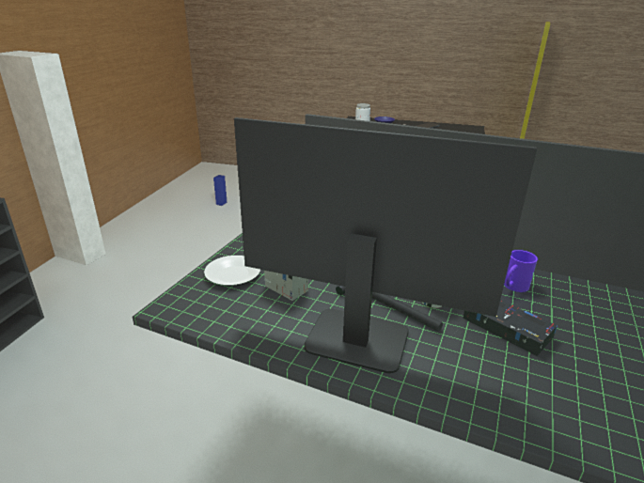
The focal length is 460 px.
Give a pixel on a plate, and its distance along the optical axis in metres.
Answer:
(229,271), 1.325 metres

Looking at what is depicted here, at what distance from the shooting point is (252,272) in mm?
1313

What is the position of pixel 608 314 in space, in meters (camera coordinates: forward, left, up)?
(1.182, -0.737, -0.188)

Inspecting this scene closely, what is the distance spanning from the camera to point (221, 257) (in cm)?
135.9

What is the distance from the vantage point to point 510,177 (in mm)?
796

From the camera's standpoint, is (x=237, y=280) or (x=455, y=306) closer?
(x=455, y=306)

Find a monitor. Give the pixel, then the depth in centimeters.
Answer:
(379, 223), 91.7 centimeters

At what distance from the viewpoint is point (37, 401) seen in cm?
208.5

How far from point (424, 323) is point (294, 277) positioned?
1.129 ft

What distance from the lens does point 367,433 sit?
6.460 ft

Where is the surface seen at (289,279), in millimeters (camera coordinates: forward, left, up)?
(1185, 85, -100)

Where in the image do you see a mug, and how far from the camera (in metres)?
(520, 271), 1.235 metres

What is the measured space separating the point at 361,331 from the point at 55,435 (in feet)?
5.38

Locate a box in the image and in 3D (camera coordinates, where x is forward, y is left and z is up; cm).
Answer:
(516, 327), at (106.7, -45.2, -20.1)

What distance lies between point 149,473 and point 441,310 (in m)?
1.37

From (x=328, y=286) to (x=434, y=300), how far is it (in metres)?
0.38

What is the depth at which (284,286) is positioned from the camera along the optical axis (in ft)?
3.96

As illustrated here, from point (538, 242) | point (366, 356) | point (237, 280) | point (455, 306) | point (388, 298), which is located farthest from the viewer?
point (538, 242)

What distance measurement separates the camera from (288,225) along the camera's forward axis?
989mm

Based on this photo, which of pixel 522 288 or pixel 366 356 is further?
pixel 522 288

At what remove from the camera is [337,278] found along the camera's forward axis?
3.319 ft
